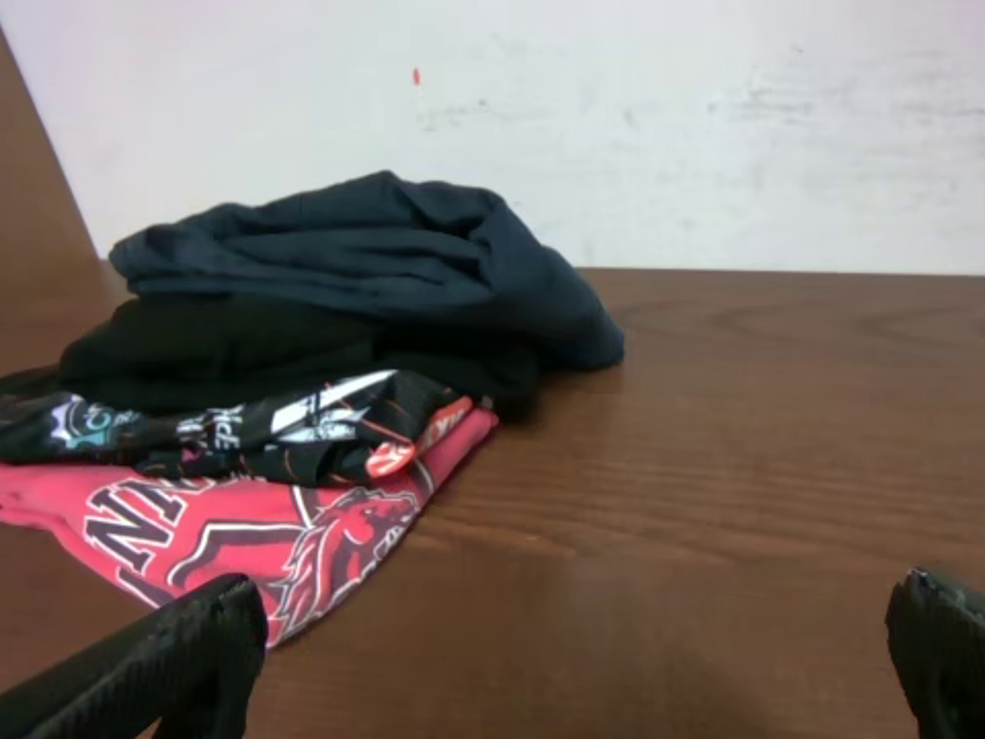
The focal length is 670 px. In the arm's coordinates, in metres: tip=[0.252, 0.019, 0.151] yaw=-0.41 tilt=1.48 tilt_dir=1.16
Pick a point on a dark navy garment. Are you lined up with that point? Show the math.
Dark navy garment: at (372, 259)
Going straight down, the gripper lands: below the image
Gap right in the image ≈ -0.107 m
Gap up in the image ≈ 0.261 m
Image right, in the arm's axes = (cos(yaw), sin(yaw)) = (cos(-0.41), sin(-0.41)) = (0.917, -0.399)
Image up, in the arm's axes = (-sin(yaw), cos(yaw)) = (0.399, 0.917)
Move = gap right · image right + gap up · image up = -0.107 · (0.917, -0.399) + 0.261 · (0.399, 0.917) = (0.006, 0.282) m
Goal = tip + move = (0.252, 0.019) + (0.006, 0.282) = (0.258, 0.301) m
Length of the move = √(0.006² + 0.282²) = 0.282 m
Lined up (within 0.02 m)? 0.282 ≥ 0.02, so no
